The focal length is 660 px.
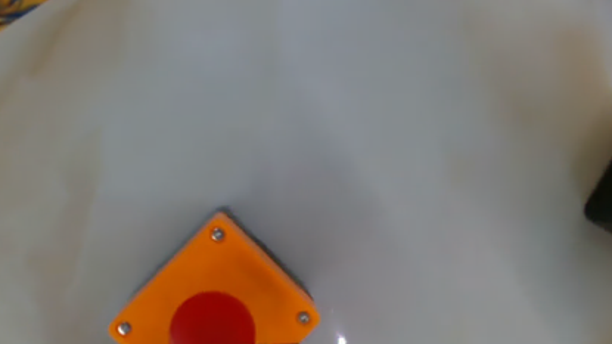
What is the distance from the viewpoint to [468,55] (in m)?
0.40

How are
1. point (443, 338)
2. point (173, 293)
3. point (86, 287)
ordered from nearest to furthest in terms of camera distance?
point (173, 293) < point (86, 287) < point (443, 338)

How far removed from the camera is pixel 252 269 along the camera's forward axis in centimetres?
32.2

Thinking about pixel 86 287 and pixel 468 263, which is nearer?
pixel 86 287

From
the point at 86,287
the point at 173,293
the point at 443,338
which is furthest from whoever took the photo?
the point at 443,338

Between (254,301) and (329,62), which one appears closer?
(254,301)

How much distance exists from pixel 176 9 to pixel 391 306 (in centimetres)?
21.4

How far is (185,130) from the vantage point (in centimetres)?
38.2

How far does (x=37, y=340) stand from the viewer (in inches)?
14.76

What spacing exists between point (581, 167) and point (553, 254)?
54 mm

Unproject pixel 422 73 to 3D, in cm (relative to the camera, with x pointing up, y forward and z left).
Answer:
(5.8, 39.9, -6.8)

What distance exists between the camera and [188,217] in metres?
0.38

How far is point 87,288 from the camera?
0.38 meters

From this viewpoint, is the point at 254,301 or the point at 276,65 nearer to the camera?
the point at 254,301

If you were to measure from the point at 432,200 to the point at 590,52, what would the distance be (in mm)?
128

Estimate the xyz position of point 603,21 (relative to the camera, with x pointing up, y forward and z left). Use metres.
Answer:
(0.089, 0.412, -0.176)

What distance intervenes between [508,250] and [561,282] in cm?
3.8

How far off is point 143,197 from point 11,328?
108 millimetres

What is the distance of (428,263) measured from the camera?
40.2cm

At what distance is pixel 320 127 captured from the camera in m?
0.39

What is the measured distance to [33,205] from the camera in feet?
1.22

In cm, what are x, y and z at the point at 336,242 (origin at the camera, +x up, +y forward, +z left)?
(-4.2, 39.5, -1.8)

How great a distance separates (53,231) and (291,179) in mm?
141
